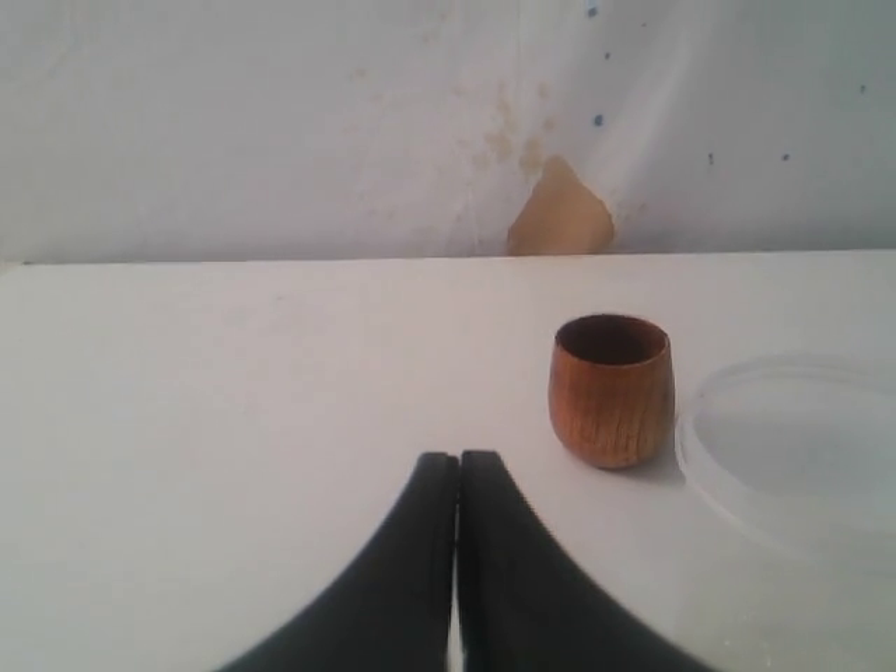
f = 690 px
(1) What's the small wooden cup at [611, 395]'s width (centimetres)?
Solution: The small wooden cup at [611, 395]: about 7.0 centimetres.
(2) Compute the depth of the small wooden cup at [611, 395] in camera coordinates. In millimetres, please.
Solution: Somewhere near 381 millimetres.
